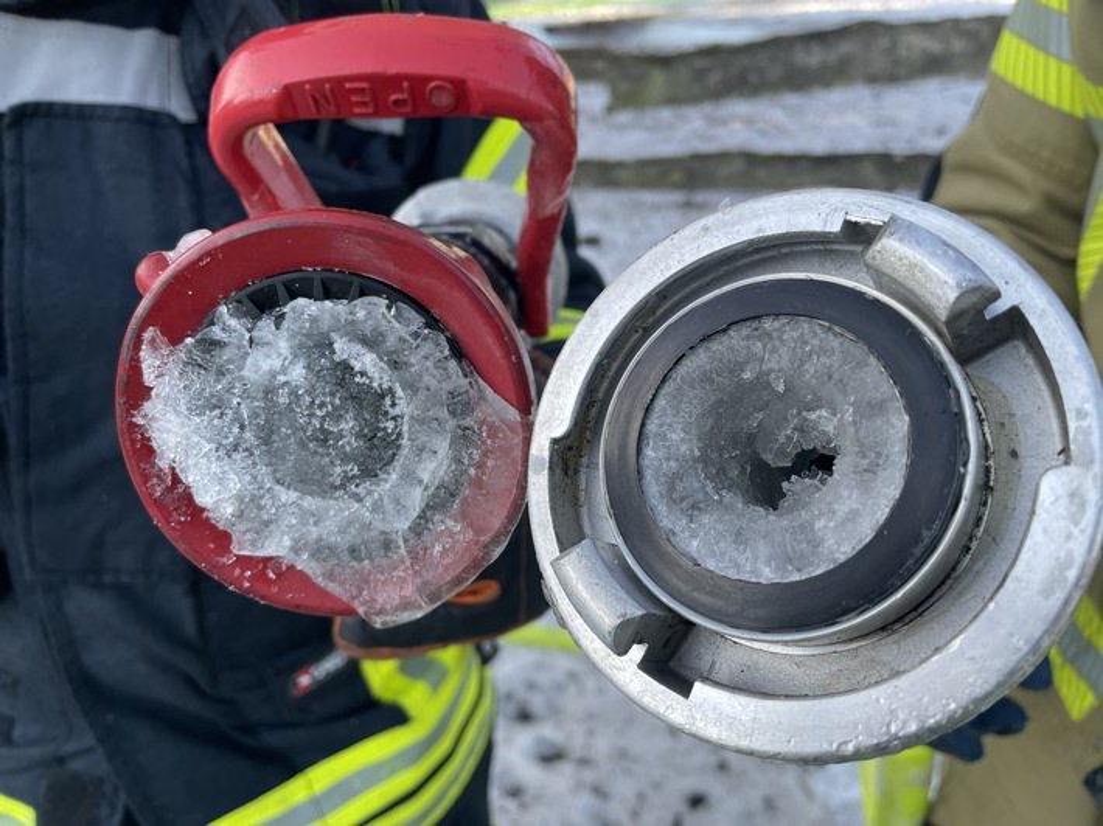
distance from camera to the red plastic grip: 28 cm
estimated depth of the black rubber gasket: 24 cm
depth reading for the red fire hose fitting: 28 cm
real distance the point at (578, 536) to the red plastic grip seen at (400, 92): 9 cm
